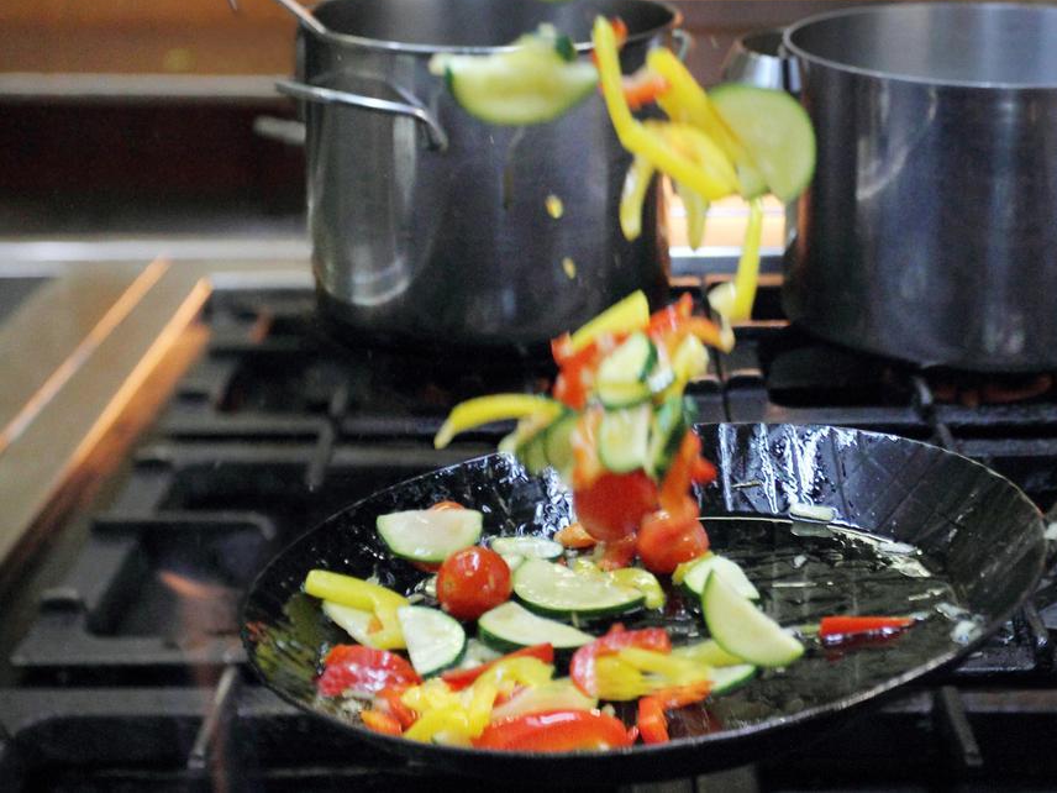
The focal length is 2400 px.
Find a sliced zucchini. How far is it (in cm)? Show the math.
Location: (518, 82)
Edges: (432, 71), (595, 82)
Size in the image = sqrt((595 - 432)**2 + (82 - 71)**2) = 163 px
Actual size ~ 7.9 cm
Distance = focal length * actual size / size in the image = 2400 * 7.9 / 163 = 116.3 cm
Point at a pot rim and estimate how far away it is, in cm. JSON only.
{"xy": [994, 84], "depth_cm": 144.1}
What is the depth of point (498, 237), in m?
1.45
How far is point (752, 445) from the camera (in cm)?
129.6
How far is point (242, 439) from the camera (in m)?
1.44
